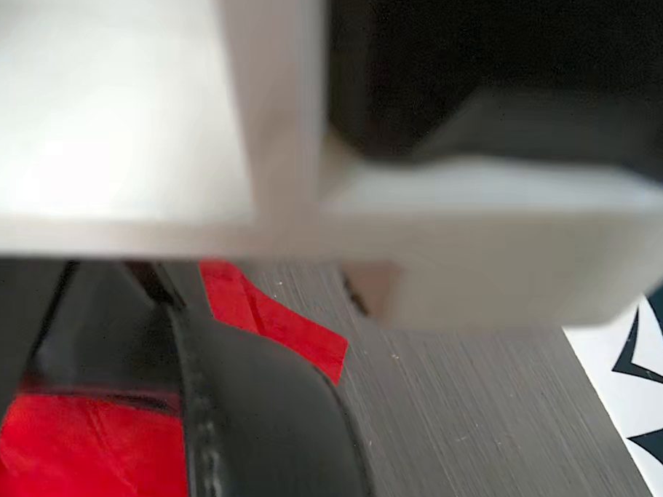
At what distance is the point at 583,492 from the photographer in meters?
0.412

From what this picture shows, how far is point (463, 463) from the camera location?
377 millimetres

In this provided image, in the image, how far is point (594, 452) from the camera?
0.441m

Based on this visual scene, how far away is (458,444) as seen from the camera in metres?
0.386

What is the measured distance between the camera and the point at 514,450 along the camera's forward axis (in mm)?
405

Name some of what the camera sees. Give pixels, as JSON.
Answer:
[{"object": "belt", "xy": [271, 435]}]

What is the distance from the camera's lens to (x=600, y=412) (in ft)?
1.545

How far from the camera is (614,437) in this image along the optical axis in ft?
1.511

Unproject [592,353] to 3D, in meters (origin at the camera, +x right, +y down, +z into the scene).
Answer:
(0.269, 0.104, 0.520)

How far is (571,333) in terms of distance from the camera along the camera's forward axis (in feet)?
1.714

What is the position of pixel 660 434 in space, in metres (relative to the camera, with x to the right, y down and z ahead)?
(0.312, 0.168, 0.473)
